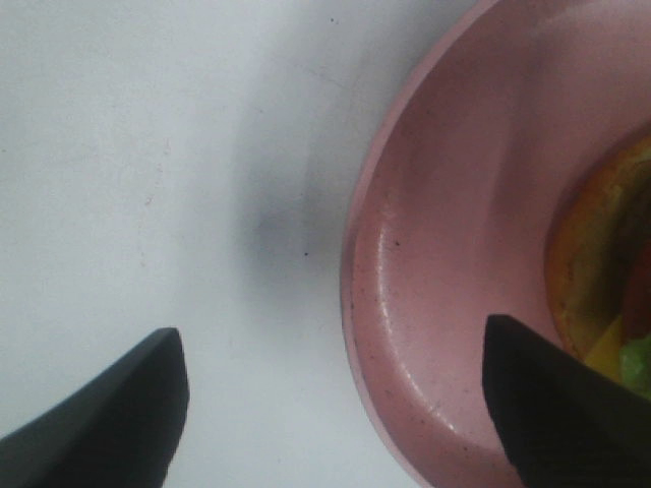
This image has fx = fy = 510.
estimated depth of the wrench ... No wrench in this image.
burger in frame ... YES.
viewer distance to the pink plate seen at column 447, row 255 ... 6.5 inches.
